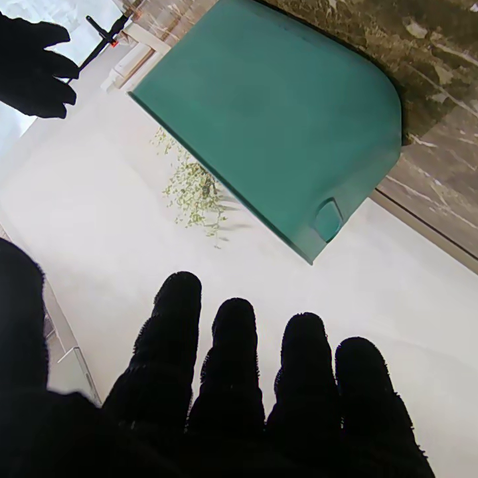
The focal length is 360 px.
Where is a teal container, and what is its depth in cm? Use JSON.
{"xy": [272, 101], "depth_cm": 28.8}
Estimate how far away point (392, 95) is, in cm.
27.9
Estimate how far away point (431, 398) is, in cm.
48.8
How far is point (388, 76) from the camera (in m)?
0.281
